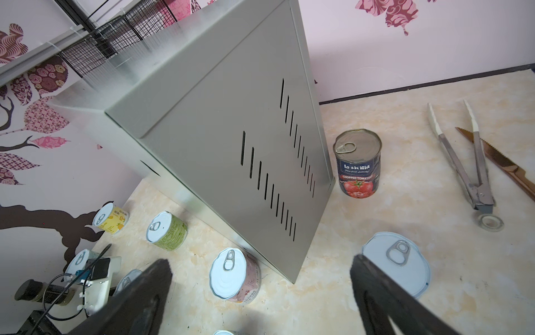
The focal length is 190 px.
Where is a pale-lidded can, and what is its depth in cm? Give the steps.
Location: (168, 228)
Edge pixels: (151, 222), (183, 241)
Span in the image = sqrt((183 - 151)**2 + (241 - 222)**2) = 37 px
True span ~ 9.3 cm
Distance from the camera = focal length * true span / span in the image = 190 * 9.3 / 37 = 47.8 cm
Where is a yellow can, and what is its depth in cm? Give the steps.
Location: (110, 220)
Edge pixels: (98, 211), (123, 227)
Span in the image = sqrt((123 - 98)**2 + (227 - 211)**2) = 30 px
True span ~ 9.0 cm
Distance from the camera = focal length * true span / span in the image = 190 * 9.0 / 30 = 57.0 cm
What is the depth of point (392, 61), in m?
0.50
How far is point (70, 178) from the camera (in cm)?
62.4
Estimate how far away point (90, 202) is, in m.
0.67
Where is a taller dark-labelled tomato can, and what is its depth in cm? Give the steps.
Location: (357, 145)
Edge pixels: (357, 129), (357, 198)
Span in the image = 198 - 129 = 69 px
True span ~ 12.3 cm
Distance from the camera = focal length * true span / span in the image = 190 * 12.3 / 69 = 33.9 cm
